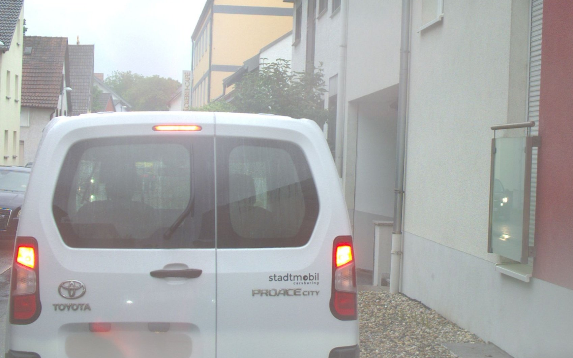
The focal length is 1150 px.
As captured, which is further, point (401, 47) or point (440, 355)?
point (401, 47)

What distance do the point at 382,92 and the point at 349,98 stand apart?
3.06 meters

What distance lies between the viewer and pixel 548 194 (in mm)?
8524

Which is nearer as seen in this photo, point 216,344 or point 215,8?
point 216,344

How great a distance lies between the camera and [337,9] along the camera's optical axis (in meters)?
23.0

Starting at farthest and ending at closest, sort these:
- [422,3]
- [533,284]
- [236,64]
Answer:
[236,64] > [422,3] > [533,284]

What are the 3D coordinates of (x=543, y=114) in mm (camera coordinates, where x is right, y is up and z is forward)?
(2053, 511, 9195)

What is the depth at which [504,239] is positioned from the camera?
31.0 ft

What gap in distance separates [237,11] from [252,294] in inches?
1947

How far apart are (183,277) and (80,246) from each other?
0.51 m

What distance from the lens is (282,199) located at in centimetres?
561

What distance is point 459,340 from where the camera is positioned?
401 inches

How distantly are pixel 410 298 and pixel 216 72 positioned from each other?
46.4 metres

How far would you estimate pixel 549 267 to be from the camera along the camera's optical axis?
27.3 ft

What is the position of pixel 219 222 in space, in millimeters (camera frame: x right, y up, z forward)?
(-324, -210, 5561)

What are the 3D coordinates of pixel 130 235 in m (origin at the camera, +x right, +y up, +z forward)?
(-0.74, -0.26, 5.47)

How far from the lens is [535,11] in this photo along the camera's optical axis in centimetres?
937

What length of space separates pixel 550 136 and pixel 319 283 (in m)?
3.47

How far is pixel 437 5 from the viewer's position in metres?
13.2

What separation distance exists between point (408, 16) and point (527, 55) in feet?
17.8

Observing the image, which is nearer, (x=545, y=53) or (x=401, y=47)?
(x=545, y=53)

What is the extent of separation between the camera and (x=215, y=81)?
60288 mm

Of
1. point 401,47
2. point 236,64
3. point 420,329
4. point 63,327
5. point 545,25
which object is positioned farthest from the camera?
point 236,64
